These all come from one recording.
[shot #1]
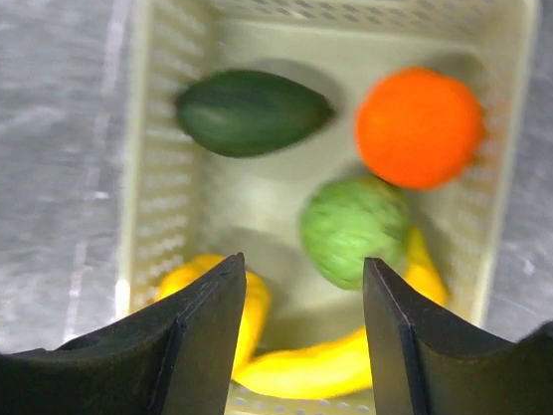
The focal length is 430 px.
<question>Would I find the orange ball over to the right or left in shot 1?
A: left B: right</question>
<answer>B</answer>
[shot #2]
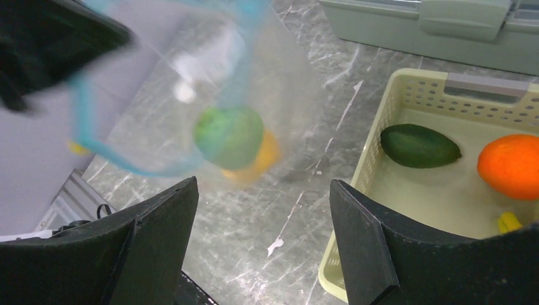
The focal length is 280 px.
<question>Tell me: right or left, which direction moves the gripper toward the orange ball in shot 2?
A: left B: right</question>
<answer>B</answer>
